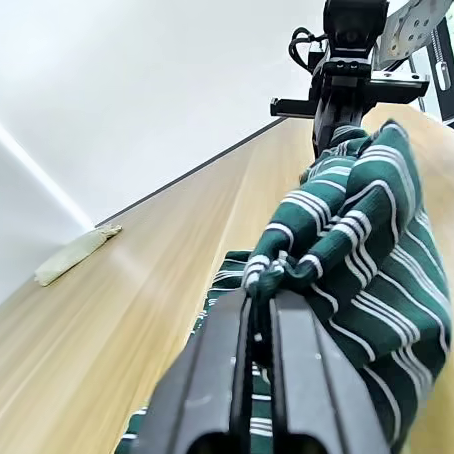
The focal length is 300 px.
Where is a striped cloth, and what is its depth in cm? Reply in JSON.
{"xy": [347, 242], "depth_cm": 9.8}
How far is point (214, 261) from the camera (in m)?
0.365
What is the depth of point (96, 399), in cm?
27.1
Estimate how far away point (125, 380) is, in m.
0.271
